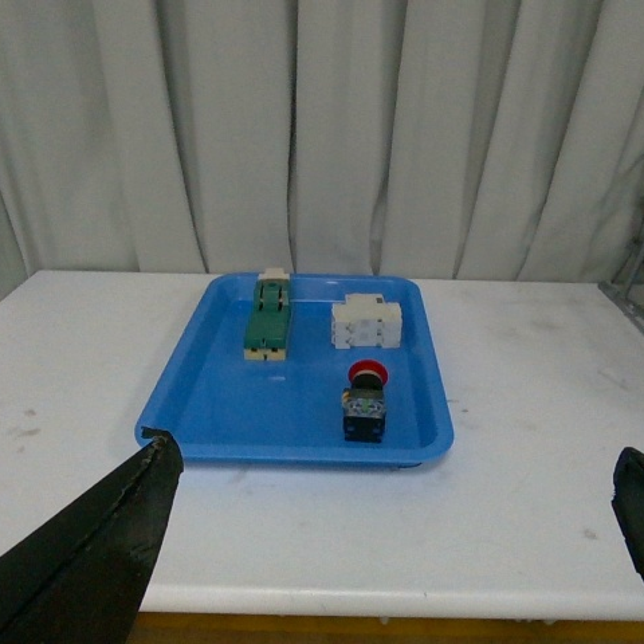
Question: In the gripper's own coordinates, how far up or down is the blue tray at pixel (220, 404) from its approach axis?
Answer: 24.9 cm down.

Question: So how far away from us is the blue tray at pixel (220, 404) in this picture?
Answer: 51.4 cm.

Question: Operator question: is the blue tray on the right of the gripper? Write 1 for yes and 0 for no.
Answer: 0

